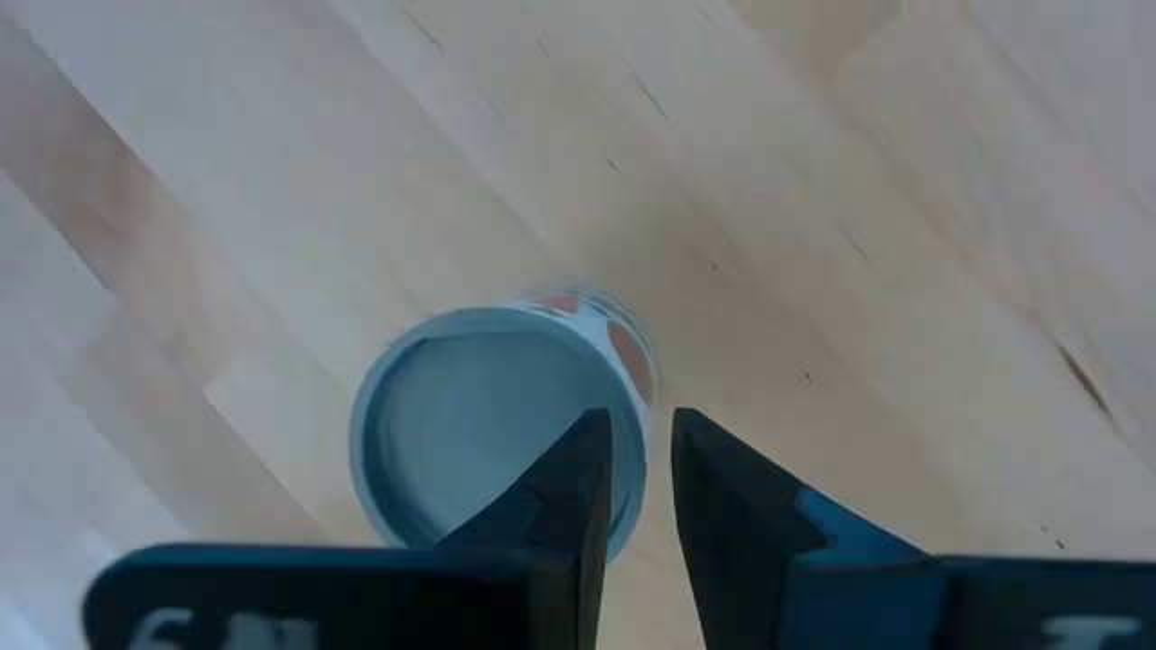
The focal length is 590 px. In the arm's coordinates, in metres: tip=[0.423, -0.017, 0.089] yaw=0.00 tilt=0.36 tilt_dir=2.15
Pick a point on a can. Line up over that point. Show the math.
Can: pixel (484, 425)
Going straight down, the gripper lands at: (669, 374)
Offset right in the picture ≈ -0.034 m
Offset up in the picture ≈ -0.002 m
Picture right, in the arm's axes = (cos(yaw), sin(yaw)) = (cos(0.00), sin(0.00)) = (1.000, 0.000)
Picture up, in the arm's axes = (-sin(yaw), cos(yaw)) = (0.000, 1.000)
Move = offset right × picture right + offset up × picture up = -0.034 × (1.000, 0.000) + (-0.002) × (0.000, 1.000) = (-0.034, -0.002) m
Goal = tip + move = (0.423, -0.017) + (-0.034, -0.002) = (0.389, -0.019) m
Length of the move = √((-0.034)² + (-0.002)²) = 0.034 m
Lined up to begin with (within 0.02 m)? 0.034 ≥ 0.02, so no
